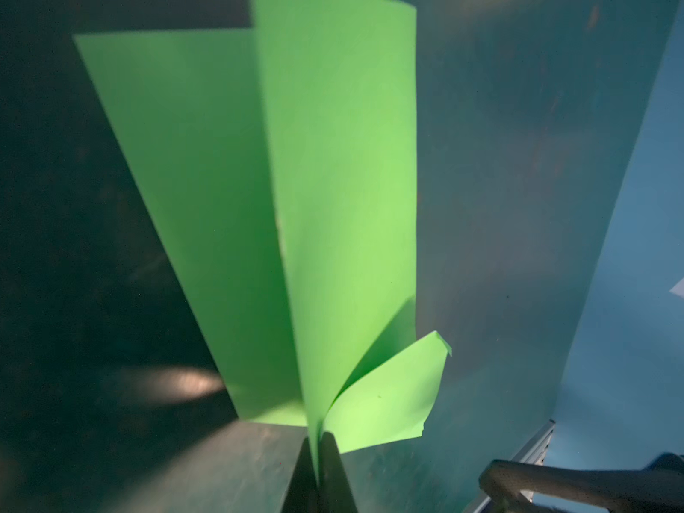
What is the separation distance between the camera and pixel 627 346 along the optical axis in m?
0.44

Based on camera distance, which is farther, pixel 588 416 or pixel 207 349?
pixel 588 416

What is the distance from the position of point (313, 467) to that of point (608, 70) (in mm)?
368

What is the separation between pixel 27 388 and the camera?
0.190ft

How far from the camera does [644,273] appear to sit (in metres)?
0.43

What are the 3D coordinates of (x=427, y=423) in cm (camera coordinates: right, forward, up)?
(5.7, 19.6, -10.6)

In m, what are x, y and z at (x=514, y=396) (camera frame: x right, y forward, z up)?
(0.184, 0.321, -0.141)

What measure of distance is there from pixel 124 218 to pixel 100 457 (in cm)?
6.1

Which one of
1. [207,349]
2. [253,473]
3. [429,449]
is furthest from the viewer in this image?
[429,449]

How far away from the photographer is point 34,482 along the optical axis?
0.202 feet

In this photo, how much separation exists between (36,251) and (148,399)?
4.5 centimetres

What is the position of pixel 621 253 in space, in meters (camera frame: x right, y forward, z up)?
(0.391, 0.438, 0.004)

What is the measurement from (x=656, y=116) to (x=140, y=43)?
0.59m

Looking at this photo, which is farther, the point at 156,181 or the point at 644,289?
the point at 644,289

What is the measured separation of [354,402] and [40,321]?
0.11m

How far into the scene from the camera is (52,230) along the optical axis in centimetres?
5.6

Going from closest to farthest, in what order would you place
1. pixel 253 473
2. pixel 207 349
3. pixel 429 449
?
pixel 207 349 → pixel 253 473 → pixel 429 449

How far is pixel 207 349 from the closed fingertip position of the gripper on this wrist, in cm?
4.4

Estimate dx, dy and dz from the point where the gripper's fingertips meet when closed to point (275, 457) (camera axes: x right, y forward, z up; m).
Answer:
(-0.019, 0.020, -0.022)

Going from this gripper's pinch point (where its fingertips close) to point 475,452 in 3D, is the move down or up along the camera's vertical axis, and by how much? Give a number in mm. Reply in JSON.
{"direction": "down", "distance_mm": 121}

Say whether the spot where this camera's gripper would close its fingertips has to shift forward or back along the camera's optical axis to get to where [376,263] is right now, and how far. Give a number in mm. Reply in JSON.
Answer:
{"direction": "forward", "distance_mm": 26}

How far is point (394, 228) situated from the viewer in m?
0.12

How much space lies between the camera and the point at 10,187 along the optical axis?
51 millimetres

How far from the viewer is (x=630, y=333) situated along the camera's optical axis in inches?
17.22

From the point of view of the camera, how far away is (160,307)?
73 mm

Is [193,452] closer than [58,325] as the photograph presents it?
No

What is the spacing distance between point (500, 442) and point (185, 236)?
1.284 ft
